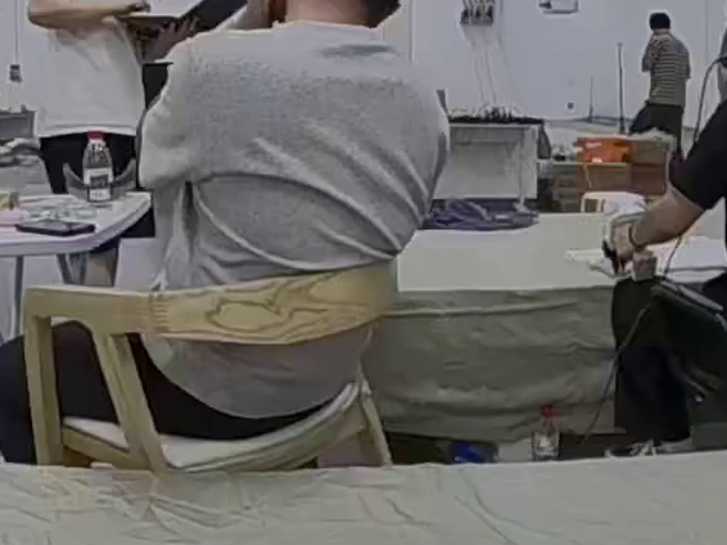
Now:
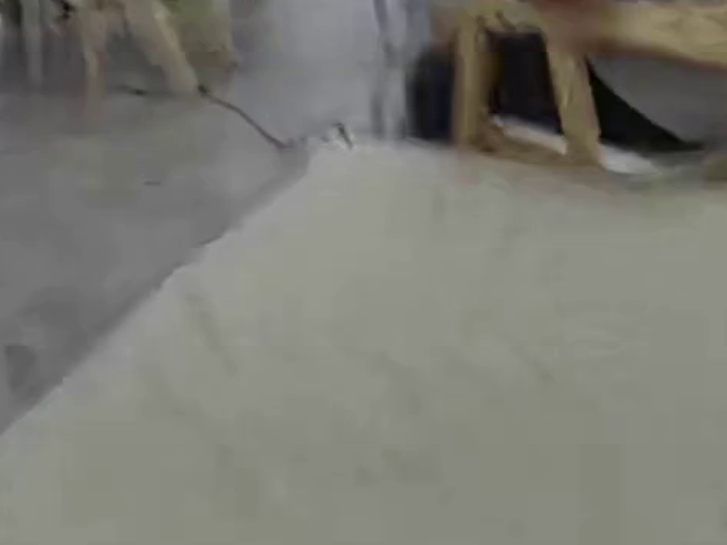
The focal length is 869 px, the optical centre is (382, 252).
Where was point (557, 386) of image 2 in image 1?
out of view
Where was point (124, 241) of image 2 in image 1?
out of view
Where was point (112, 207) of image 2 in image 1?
out of view
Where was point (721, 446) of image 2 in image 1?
out of view
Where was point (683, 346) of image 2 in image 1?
out of view
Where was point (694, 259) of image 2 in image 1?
out of view
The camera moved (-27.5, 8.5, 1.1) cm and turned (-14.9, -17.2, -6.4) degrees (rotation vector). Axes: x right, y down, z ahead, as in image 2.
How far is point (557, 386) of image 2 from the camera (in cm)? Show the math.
Same point in image 1: out of view, so can't triangulate
Depth by eye ≈ 68.3 cm
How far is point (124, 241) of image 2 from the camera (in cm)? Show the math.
Same point in image 1: out of view, so can't triangulate
Depth by eye ≈ 207.9 cm
